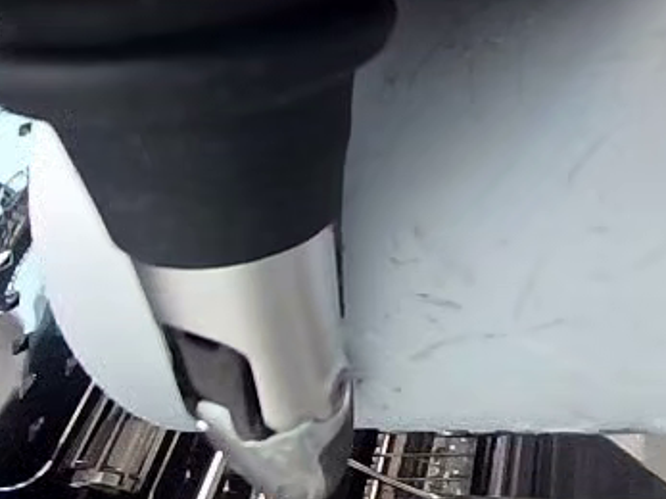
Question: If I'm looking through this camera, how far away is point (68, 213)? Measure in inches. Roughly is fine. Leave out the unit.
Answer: 3

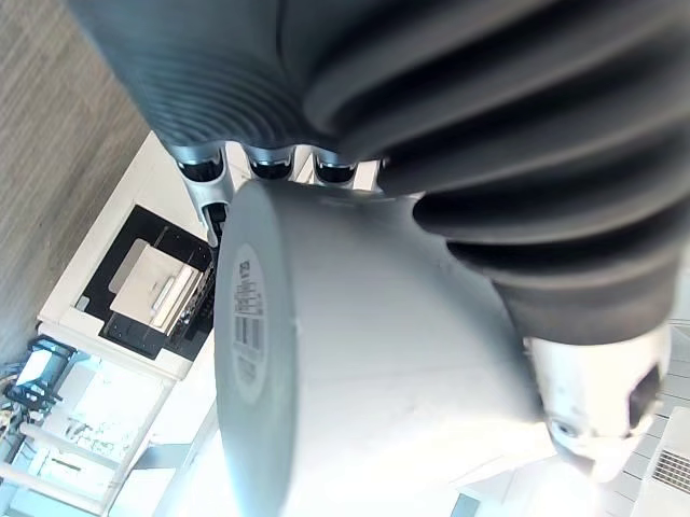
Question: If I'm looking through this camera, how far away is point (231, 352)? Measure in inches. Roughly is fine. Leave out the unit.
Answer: 4

